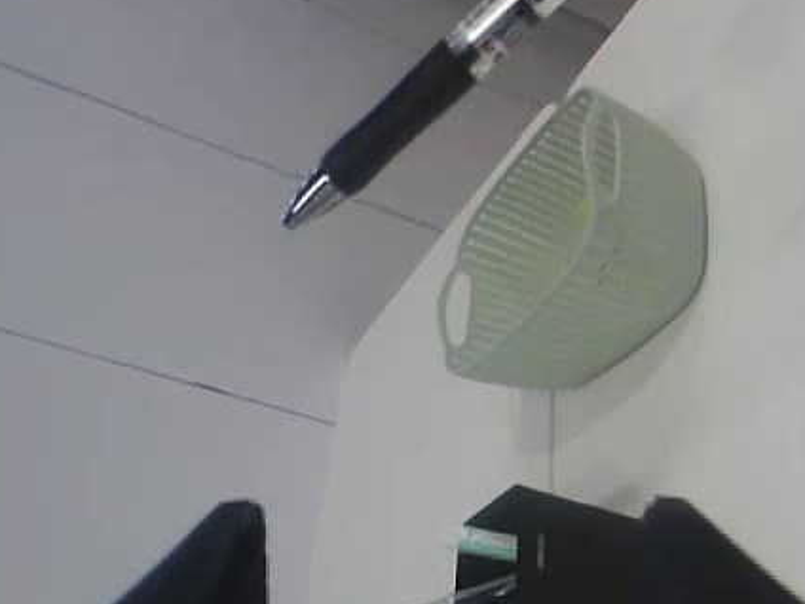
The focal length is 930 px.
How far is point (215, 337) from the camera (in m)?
1.28
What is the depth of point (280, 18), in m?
1.59
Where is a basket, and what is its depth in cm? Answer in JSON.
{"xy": [580, 257], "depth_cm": 54.5}
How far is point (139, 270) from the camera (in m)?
1.27
